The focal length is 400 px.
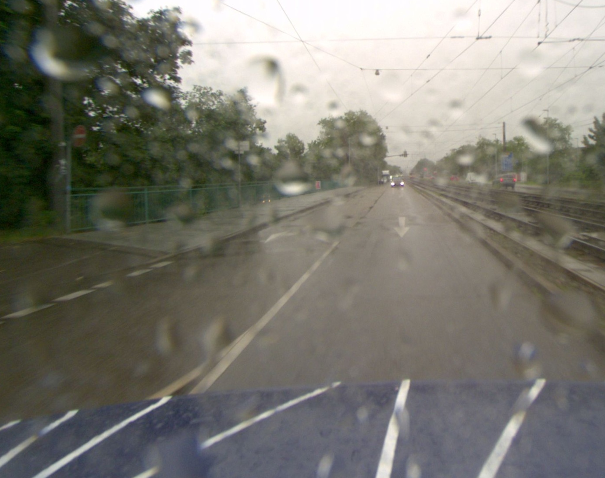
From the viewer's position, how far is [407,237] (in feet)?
34.9

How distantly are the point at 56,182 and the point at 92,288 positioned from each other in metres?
7.61

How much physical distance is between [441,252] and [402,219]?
6480mm

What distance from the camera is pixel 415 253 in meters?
8.50

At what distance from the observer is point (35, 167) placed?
14.4m

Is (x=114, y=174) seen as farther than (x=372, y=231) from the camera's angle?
Yes

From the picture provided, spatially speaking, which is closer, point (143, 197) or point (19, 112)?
point (19, 112)

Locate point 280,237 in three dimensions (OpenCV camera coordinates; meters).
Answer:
(-0.49, -0.07, 12.57)

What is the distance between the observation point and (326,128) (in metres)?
76.4

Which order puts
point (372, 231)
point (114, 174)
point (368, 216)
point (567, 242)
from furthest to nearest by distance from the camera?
point (114, 174), point (368, 216), point (372, 231), point (567, 242)

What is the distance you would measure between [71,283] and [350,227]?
754 centimetres

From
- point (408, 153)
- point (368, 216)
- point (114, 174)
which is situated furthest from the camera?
point (408, 153)

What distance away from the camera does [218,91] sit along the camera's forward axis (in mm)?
23684

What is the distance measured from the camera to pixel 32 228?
14716 mm

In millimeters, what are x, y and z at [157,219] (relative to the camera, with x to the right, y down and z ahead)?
(-4908, -818, 16357)

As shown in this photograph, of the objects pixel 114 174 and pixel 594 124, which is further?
pixel 594 124

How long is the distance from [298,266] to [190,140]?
14781 mm

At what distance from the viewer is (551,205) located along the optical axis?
17793mm

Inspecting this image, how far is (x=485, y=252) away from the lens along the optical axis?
756 centimetres

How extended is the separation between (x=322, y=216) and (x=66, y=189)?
8.65 metres

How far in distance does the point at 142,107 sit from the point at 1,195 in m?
5.62

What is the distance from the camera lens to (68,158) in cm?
1580

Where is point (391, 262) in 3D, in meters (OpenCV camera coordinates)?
(1.78, 0.47, 7.75)
